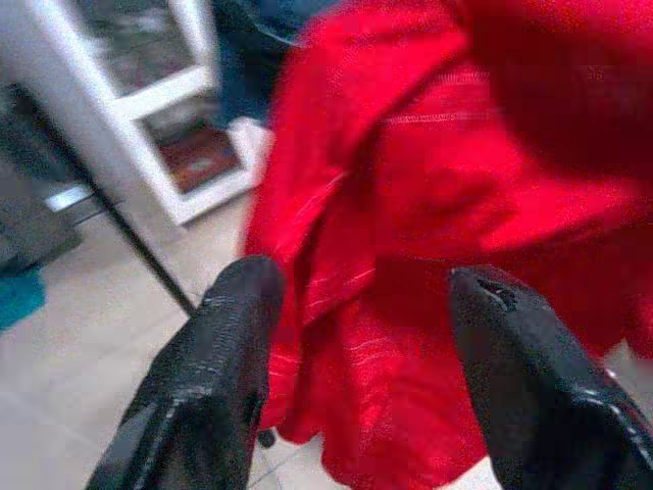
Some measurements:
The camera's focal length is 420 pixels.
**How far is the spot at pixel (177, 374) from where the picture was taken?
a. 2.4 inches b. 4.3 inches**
a

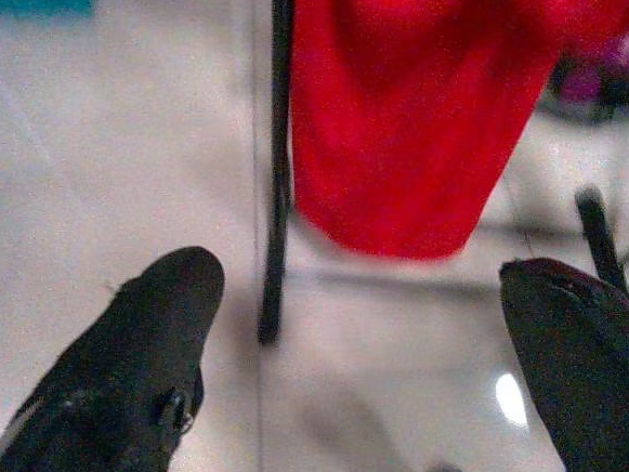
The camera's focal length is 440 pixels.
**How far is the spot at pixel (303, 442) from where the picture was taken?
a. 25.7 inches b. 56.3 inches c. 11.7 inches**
a

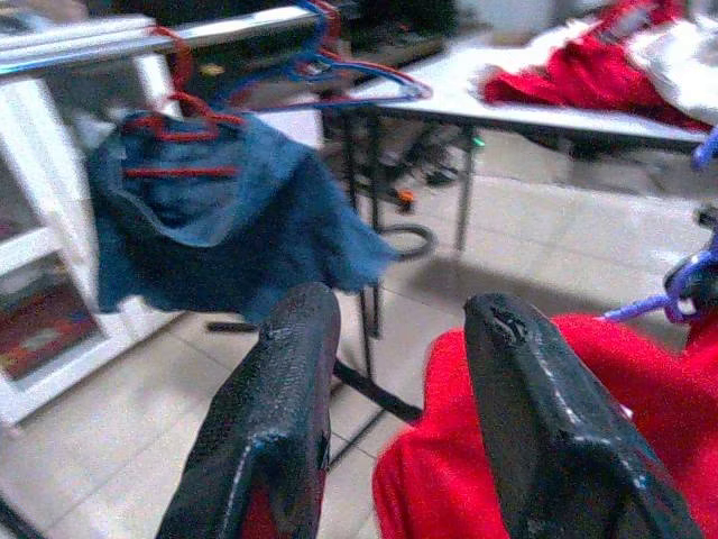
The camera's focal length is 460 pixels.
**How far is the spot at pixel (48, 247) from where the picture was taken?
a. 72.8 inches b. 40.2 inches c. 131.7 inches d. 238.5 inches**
b

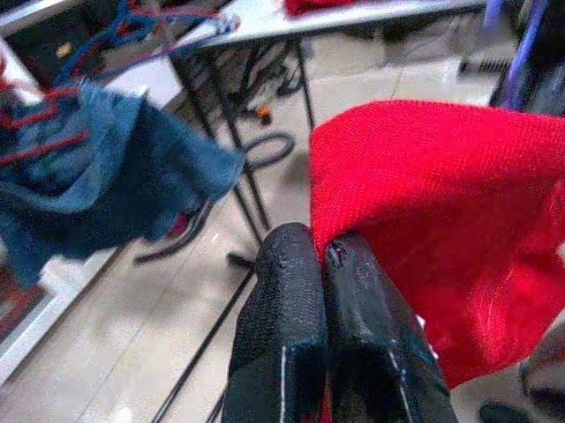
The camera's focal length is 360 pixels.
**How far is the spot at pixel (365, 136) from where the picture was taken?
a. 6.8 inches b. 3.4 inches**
b

